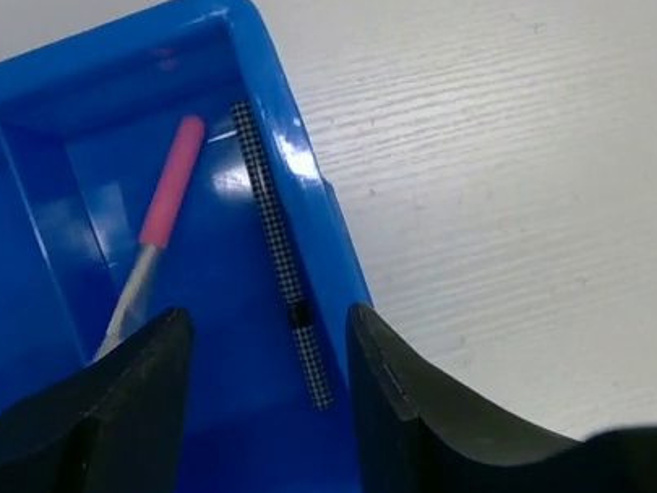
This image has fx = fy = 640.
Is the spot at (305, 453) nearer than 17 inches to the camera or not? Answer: Yes
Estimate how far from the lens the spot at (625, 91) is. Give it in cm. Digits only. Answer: 27.4
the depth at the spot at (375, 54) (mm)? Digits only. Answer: 266
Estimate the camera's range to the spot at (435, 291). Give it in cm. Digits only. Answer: 27.5
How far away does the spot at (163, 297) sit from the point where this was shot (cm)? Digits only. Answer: 26.2
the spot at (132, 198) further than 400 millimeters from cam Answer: No
